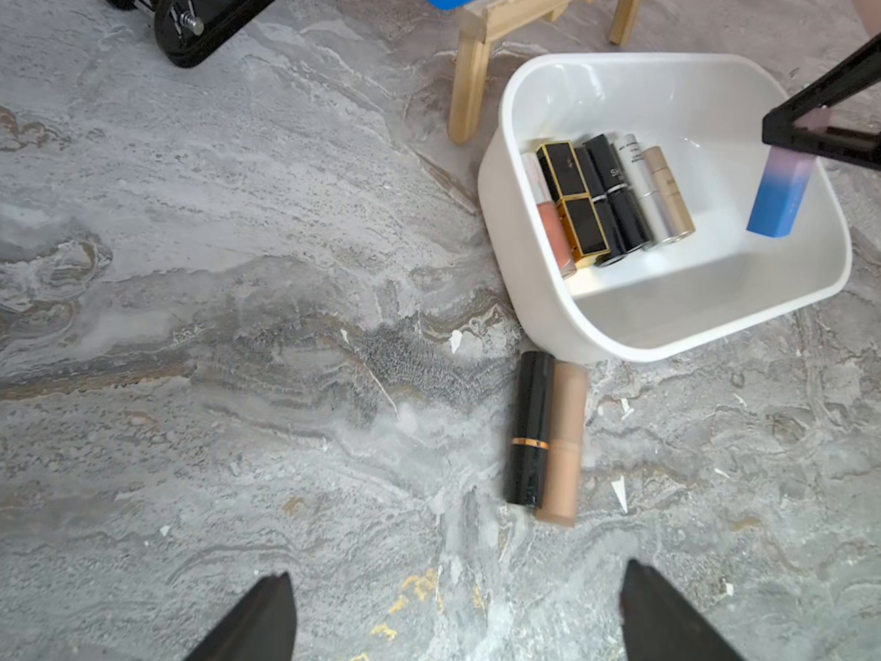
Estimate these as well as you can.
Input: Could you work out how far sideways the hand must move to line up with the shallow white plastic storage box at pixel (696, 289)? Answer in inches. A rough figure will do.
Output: For the shallow white plastic storage box at pixel (696, 289): 7 inches to the right.
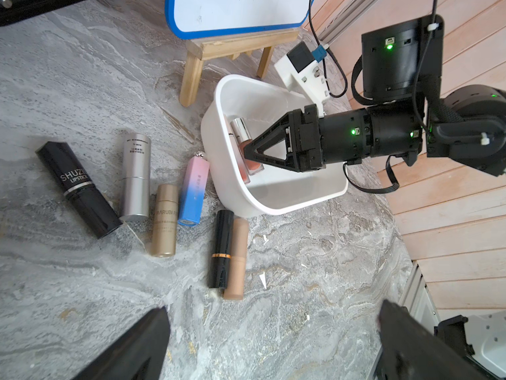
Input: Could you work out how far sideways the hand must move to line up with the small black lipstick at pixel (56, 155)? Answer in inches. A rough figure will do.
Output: For the small black lipstick at pixel (56, 155): 6 inches to the left.
